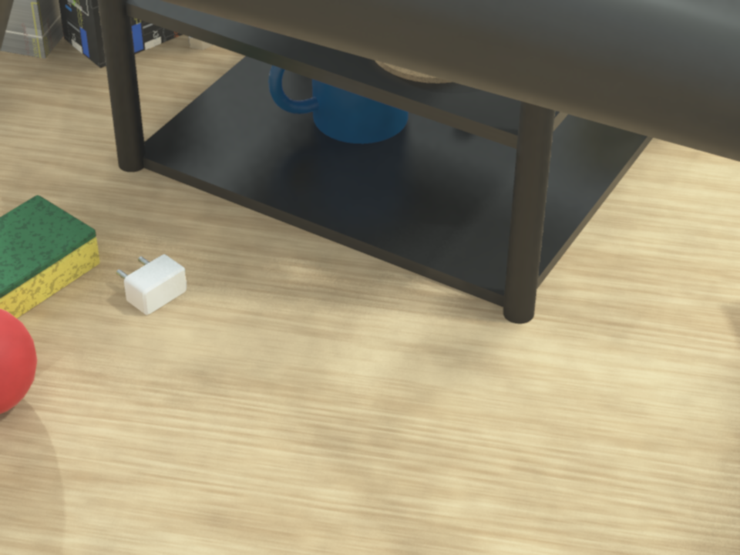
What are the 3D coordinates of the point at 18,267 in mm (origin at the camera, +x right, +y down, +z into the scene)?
(-231, -6, 1030)

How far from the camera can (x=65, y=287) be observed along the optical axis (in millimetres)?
1062

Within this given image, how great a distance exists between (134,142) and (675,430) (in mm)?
446

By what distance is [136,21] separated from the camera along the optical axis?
125.9 centimetres

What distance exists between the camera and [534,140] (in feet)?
3.078

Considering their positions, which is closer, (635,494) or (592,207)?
(635,494)

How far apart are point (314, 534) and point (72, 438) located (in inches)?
6.60

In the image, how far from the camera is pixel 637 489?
92.9cm

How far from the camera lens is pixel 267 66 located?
4.091 feet

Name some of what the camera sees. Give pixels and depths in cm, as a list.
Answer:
- charger (154, 283): 103.2 cm

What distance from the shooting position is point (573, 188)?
3.711 ft

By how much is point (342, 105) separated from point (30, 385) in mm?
330

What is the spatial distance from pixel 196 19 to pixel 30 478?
0.328 m

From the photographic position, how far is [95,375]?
999 mm

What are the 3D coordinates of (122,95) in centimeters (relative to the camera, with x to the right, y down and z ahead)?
(-17.6, -13.0, 111.3)

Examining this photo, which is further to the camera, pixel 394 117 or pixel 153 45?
pixel 153 45

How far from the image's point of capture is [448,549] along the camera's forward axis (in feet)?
2.935

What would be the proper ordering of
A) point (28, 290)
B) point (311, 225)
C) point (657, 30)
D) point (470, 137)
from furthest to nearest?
point (470, 137), point (311, 225), point (28, 290), point (657, 30)
